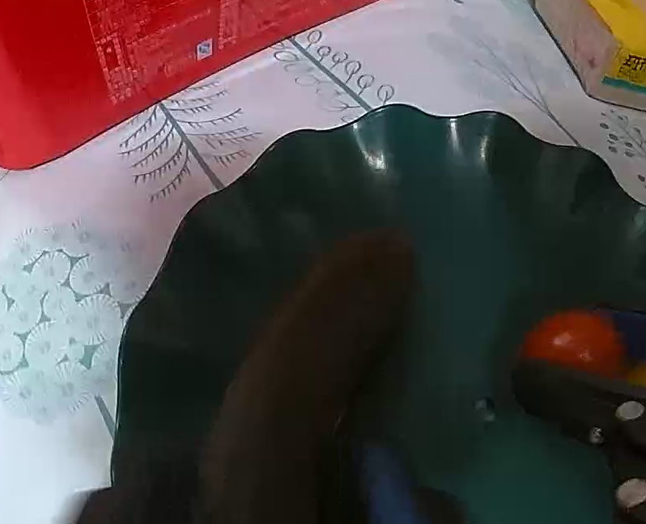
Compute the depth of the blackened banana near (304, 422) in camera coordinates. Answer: 0.126 metres
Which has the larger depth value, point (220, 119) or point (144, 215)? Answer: Point (220, 119)
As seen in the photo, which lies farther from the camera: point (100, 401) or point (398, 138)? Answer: Point (398, 138)
